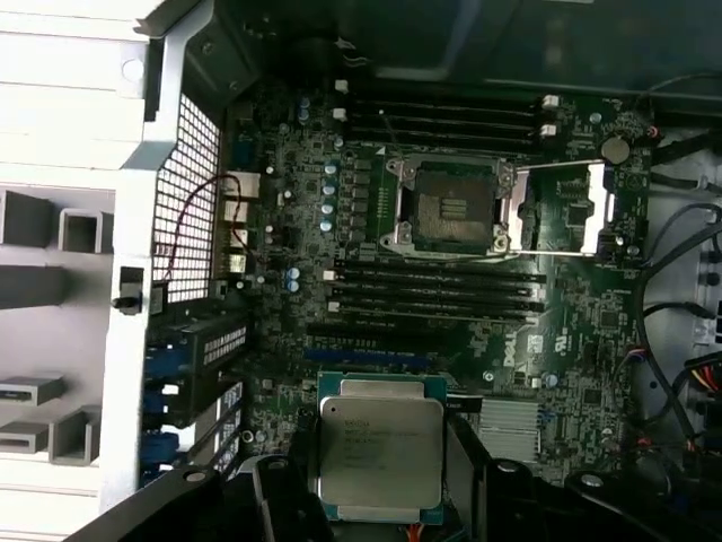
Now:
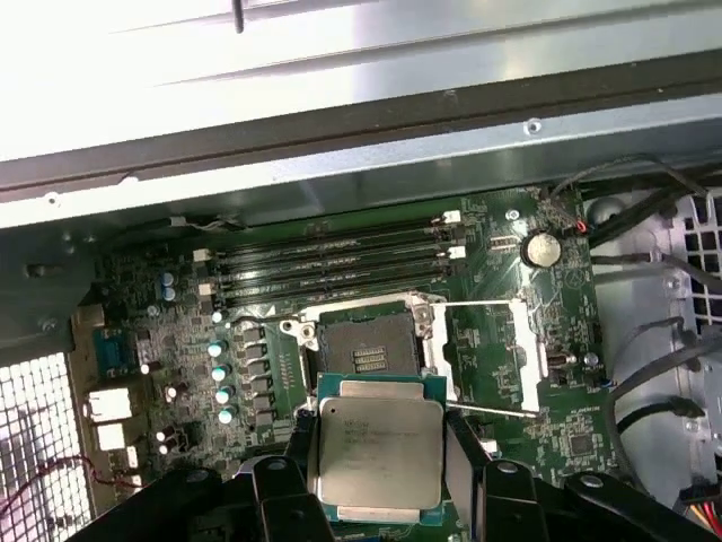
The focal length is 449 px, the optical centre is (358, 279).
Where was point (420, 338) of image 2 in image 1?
[499, 199]
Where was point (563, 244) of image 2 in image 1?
[631, 151]
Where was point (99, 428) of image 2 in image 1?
[228, 202]
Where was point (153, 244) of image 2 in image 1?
[297, 74]
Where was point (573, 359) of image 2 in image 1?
[620, 242]
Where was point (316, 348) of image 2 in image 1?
[412, 188]
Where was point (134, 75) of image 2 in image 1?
out of view
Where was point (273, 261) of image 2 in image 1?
[393, 110]
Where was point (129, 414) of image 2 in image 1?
[256, 196]
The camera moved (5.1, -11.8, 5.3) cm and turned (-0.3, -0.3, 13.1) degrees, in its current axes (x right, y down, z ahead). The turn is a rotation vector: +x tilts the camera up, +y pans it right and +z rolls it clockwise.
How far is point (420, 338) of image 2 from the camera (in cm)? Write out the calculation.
Same point in image 1: (499, 199)
Lens distortion: small
With the camera's turn undone = (499, 199) rotated by (0.3, 0.3, -13.1) degrees = (480, 166)
Parallax in y = 166 - 338 = -172 px
Pixels from centre = 166 - 279 = -113 px
Depth = (focal length * move down - pixels from centre * move ahead) / parallax = (449 * (-11.8) - (-113) * 5.3) / (-172) = (-5298.2 - (-598.9)) / (-172) = -4699.3 / (-172) = 27.3 cm
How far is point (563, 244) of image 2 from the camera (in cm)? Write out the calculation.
Same point in image 1: (631, 151)
Lens distortion: small
With the camera's turn undone = (631, 151) rotated by (0.3, 0.3, -13.1) degrees = (598, 89)
Parallax in y = 89 - 244 = -155 px
Pixels from centre = 89 - 279 = -190 px
Depth = (focal length * move down - pixels from centre * move ahead) / parallax = (449 * (-11.8) - (-190) * 5.3) / (-155) = (-5298.2 - (-1007)) / (-155) = -4291.2 / (-155) = 27.7 cm
